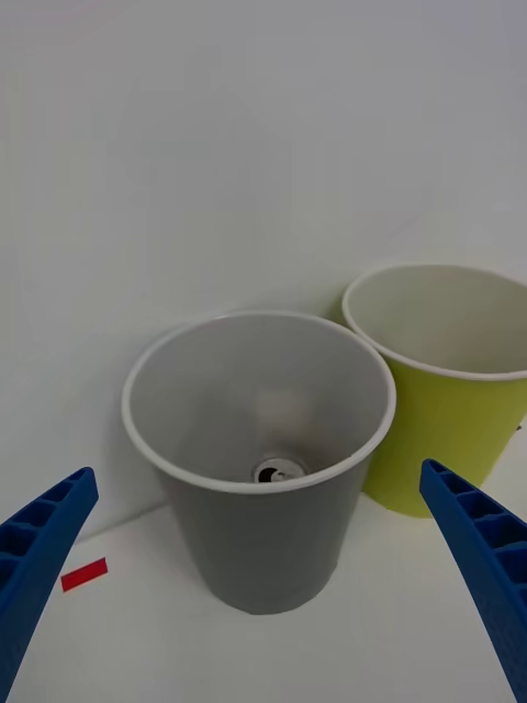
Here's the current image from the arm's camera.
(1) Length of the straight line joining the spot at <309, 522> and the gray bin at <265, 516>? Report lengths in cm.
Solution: approx. 3.9 cm
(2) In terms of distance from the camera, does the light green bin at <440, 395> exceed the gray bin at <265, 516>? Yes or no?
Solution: yes
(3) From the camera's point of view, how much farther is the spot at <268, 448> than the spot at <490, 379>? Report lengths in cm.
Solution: approx. 18.0 cm
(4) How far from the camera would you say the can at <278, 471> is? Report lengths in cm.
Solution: approx. 50.3 cm
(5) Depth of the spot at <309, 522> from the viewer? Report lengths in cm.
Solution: approx. 30.2 cm
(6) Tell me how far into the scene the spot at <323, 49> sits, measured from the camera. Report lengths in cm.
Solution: approx. 34.5 cm
